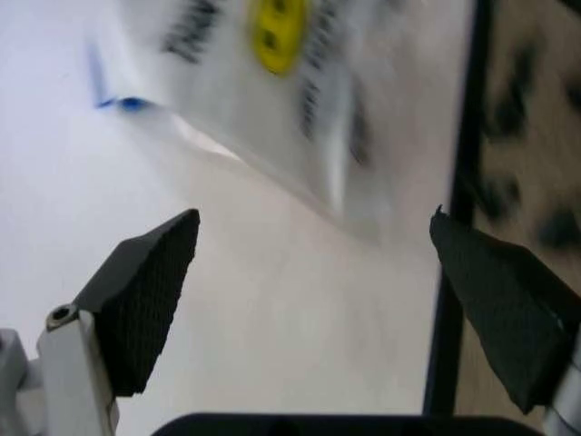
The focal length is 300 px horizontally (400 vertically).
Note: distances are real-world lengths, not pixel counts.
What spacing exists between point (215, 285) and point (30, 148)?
0.208m

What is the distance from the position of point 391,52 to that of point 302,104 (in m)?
0.134

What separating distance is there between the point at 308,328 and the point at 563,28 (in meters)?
0.469

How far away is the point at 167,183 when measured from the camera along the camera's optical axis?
1.075ft

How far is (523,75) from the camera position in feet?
1.449

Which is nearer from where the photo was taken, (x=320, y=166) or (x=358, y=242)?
(x=320, y=166)

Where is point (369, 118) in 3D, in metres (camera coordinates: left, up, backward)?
(-0.098, 0.091, -0.357)

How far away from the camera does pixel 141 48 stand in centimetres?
26.9

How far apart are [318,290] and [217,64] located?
227 mm

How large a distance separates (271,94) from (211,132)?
9.0 centimetres

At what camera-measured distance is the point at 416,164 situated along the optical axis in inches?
17.09

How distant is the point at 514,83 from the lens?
45.2 cm

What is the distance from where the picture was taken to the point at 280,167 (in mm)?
290

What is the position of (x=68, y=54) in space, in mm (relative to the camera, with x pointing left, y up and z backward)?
(231, 129, -307)

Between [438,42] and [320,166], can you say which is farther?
[438,42]

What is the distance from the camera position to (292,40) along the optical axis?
14.20 inches

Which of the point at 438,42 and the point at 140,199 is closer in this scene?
the point at 140,199

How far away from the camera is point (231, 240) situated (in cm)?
34.4

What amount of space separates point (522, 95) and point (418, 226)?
214mm

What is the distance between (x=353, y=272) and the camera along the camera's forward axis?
38.9cm

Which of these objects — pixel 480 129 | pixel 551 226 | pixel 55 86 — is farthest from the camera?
pixel 480 129

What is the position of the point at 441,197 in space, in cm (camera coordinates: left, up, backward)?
(-22.9, 2.4, -44.3)

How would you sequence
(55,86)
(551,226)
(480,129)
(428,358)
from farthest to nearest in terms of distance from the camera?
(480,129), (428,358), (551,226), (55,86)
